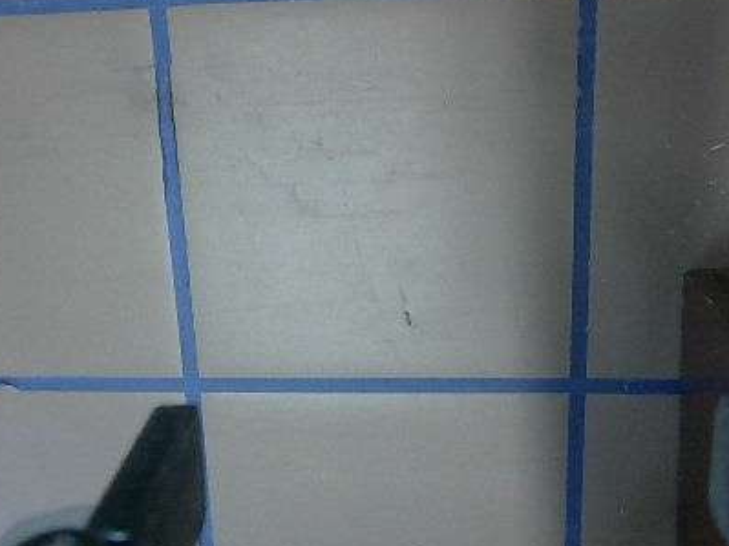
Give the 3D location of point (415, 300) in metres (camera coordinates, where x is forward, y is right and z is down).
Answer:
(0.512, 0.031, 0.016)

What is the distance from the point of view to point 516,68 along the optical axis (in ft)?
1.52

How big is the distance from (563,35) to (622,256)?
131 mm

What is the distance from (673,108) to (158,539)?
16.18 inches

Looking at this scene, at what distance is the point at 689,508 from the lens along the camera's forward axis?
50.7cm

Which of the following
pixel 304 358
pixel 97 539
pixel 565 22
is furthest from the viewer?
pixel 304 358

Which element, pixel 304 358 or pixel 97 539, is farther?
pixel 304 358

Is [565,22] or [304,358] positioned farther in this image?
[304,358]

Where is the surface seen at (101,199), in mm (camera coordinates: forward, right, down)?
(512, -156, -44)

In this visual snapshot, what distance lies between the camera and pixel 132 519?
0.11 meters

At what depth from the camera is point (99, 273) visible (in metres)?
0.53

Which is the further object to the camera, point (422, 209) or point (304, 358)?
point (304, 358)

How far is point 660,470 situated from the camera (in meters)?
0.53

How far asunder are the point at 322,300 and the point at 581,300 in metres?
0.15

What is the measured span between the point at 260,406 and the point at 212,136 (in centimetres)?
17.2

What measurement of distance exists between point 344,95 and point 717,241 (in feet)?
0.75

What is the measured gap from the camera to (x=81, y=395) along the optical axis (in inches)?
21.89

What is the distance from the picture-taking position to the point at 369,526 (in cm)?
56.5

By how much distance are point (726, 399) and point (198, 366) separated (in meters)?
0.31

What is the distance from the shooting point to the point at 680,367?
1.655 ft

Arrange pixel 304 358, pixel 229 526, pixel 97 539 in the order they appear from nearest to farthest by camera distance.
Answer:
1. pixel 97 539
2. pixel 304 358
3. pixel 229 526

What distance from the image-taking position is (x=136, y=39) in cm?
47.9

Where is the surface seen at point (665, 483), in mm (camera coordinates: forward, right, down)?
(533, 186, 129)
